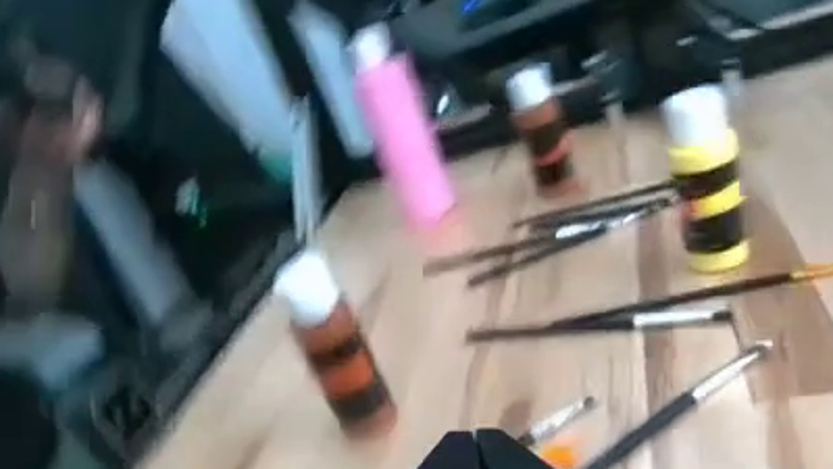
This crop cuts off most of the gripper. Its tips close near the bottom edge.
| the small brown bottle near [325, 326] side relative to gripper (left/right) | left |
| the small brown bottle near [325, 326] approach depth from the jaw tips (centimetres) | 22 |
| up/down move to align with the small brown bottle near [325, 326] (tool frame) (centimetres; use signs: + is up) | -6 |
